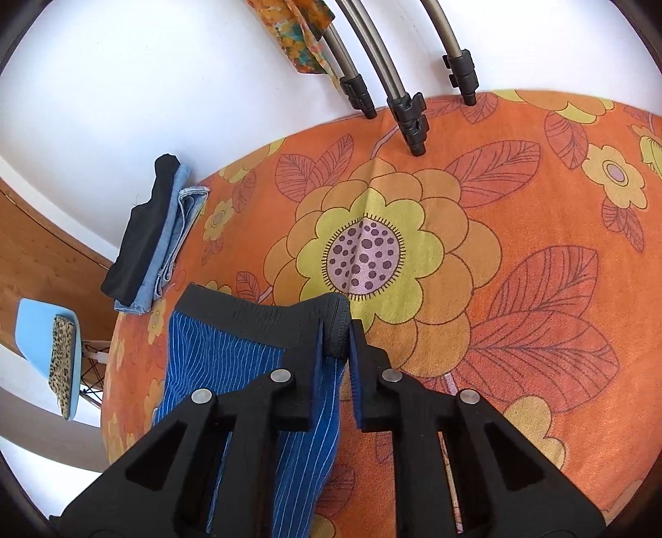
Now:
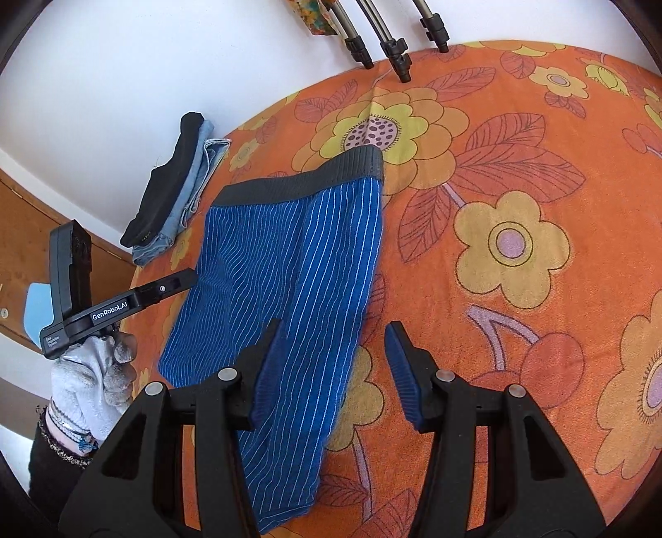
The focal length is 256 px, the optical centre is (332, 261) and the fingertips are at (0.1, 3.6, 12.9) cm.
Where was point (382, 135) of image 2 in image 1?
[378, 260]
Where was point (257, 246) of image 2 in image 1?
[224, 380]
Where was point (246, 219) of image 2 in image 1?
[211, 343]
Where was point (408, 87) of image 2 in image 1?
[421, 166]
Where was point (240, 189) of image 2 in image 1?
[205, 296]
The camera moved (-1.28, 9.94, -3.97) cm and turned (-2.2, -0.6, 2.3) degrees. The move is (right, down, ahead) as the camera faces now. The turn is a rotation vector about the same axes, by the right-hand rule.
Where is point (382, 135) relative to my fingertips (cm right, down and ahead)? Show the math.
In image 1: (378, 260)
Lens distortion: too large to triangulate
Estimated depth ~ 19.7 cm
Right of the camera ~ 4.3 cm
Down from the camera ~ -10.7 cm
Offset = (right, down, depth) - fingertips = (4.3, -10.7, 19.7) - (0.1, 3.6, 12.9) = (4.2, -14.3, 6.8) cm
Between the fingers? no
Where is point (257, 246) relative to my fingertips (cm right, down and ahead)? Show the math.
In image 1: (224, 380)
Lens distortion: too large to triangulate
Estimated depth ~ 19.9 cm
Right of the camera ~ -6.0 cm
Down from the camera ~ -1.2 cm
Offset = (right, down, depth) - fingertips = (-6.0, -1.2, 19.9) - (0.1, 3.6, 12.9) = (-6.1, -4.8, 7.0) cm
Between the fingers? no
